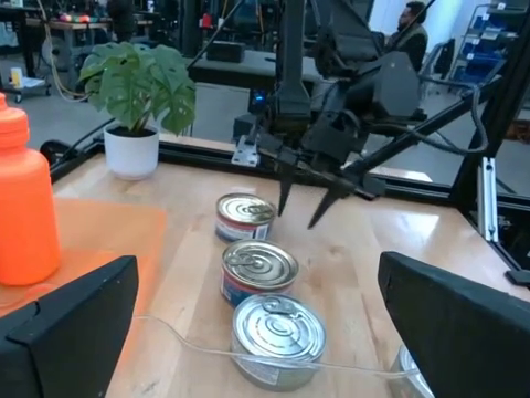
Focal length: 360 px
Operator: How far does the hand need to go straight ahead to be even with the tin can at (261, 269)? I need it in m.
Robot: approx. 0.241 m
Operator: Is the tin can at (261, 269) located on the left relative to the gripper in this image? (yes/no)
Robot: no
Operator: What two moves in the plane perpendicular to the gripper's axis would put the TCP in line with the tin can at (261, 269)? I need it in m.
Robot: right by 0.029 m and down by 0.143 m
